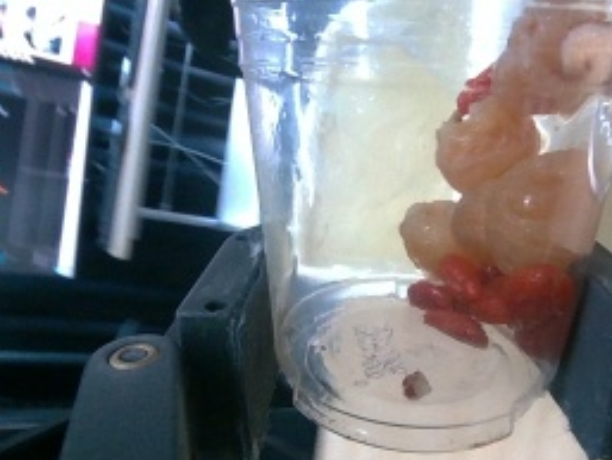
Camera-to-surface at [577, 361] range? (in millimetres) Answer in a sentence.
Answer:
In camera coordinates, the surface at [577, 361] has a depth of 80 millimeters.
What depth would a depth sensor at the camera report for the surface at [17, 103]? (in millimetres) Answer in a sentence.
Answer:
From the lens, the surface at [17, 103] is about 1688 millimeters away.
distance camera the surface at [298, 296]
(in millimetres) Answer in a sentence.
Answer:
Seen from the camera, the surface at [298, 296] lies at a depth of 80 millimeters.
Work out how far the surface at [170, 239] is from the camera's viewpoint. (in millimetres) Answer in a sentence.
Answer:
The distance between the camera and the surface at [170, 239] comes out to 1957 millimeters.
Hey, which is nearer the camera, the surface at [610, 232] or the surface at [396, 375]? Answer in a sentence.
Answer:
Of the surface at [610, 232] and the surface at [396, 375], the one in front from the camera's view is the surface at [396, 375].
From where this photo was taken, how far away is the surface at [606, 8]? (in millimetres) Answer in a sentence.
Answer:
In camera coordinates, the surface at [606, 8] has a depth of 58 millimeters.
